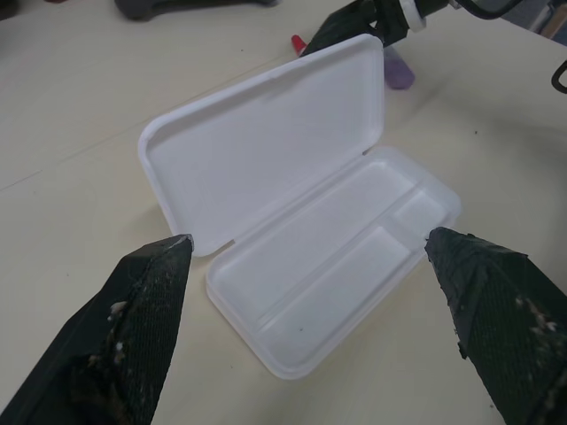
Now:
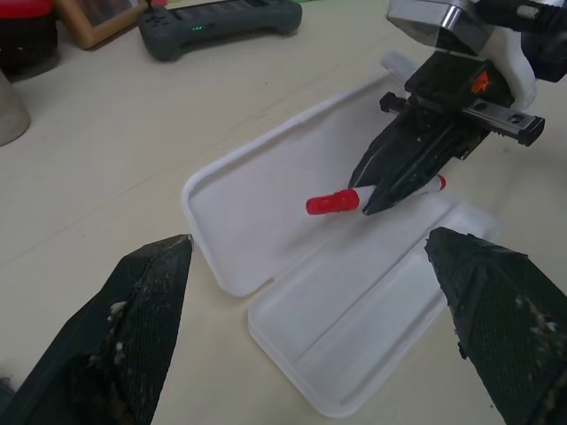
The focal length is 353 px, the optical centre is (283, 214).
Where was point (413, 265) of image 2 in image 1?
[375, 235]
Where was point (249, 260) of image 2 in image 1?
[211, 220]
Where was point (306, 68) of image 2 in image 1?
[285, 39]
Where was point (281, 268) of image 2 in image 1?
[244, 232]
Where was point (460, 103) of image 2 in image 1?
moved
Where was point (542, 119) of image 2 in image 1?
moved
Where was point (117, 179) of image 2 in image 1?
[78, 136]
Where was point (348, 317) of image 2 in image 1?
[310, 283]
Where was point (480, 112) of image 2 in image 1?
moved
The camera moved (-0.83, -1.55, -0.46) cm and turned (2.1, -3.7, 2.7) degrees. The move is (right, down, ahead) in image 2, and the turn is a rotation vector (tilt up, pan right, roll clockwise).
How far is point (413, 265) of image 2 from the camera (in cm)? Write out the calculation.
In image 1: (375, 235)
Lens distortion: small
With the camera's turn undone = (375, 235) rotated by (-2.1, 3.7, -2.7) degrees = (401, 244)
Parallax in y = 244 - 265 = -21 px
Pixels from centre = 244 - 214 = 30 px
Depth = (focal length * move down - pixels from centre * move ahead) / parallax = (353 * (-1.55) - 30 * (-0.46)) / (-21) = (-547.15 - (-13.8)) / (-21) = -533.35 / (-21) = 25.4 cm
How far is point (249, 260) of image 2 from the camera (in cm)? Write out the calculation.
In image 1: (211, 220)
Lens distortion: small
With the camera's turn undone = (211, 220) rotated by (-2.1, 3.7, -2.7) degrees = (235, 236)
Parallax in y = 236 - 260 = -24 px
Pixels from centre = 236 - 214 = 22 px
Depth = (focal length * move down - pixels from centre * move ahead) / parallax = (353 * (-1.55) - 22 * (-0.46)) / (-24) = (-547.15 - (-10.12)) / (-24) = -537.03 / (-24) = 22.4 cm
